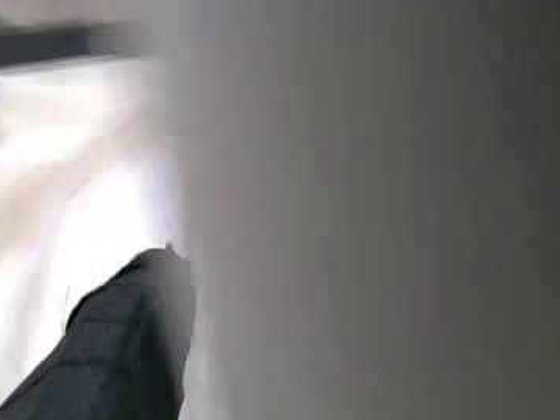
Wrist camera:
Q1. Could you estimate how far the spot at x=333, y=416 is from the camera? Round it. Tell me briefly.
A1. About 7 cm.

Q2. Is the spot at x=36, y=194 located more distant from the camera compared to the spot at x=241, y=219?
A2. yes

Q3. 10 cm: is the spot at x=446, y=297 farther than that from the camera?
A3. no

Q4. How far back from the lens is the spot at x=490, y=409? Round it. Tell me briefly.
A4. The spot at x=490, y=409 sits about 6 cm away.

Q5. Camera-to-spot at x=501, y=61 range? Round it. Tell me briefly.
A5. The depth is 5 cm.

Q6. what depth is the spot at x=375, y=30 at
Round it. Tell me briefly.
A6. 5 cm, roughly.

